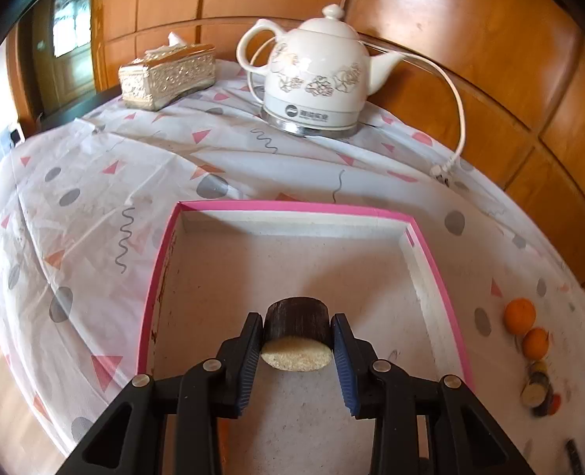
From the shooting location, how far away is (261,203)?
0.555ft

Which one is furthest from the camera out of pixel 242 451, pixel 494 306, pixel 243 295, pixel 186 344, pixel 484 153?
pixel 484 153

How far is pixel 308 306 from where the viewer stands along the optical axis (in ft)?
0.374

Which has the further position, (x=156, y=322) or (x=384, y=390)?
(x=156, y=322)

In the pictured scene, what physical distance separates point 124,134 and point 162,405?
363 mm

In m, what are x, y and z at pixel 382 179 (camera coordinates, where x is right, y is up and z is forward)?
(0.092, 0.061, 0.232)

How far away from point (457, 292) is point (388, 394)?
0.173 m

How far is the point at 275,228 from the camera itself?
0.589ft

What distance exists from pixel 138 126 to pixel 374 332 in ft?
1.305

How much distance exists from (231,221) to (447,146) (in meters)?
0.390

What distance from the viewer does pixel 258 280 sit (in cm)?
15.7

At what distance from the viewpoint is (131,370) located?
0.105m

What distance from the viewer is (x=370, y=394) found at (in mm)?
62

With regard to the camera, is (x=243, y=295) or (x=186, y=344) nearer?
(x=186, y=344)

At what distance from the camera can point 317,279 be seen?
16.5cm

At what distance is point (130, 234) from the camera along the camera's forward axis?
6.61 inches

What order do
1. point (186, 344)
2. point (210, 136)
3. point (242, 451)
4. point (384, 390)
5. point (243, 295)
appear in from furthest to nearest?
point (210, 136) > point (243, 295) > point (186, 344) > point (242, 451) > point (384, 390)

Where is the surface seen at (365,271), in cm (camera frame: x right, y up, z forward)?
(5.5, -2.6, 17.5)

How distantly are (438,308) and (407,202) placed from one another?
127 millimetres

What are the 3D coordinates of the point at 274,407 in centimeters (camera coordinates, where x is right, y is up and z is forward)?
(-1.0, -9.2, 10.7)

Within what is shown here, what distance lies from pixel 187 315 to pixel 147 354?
0.132ft

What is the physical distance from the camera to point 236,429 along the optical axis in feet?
0.313

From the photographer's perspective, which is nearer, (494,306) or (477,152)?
(494,306)
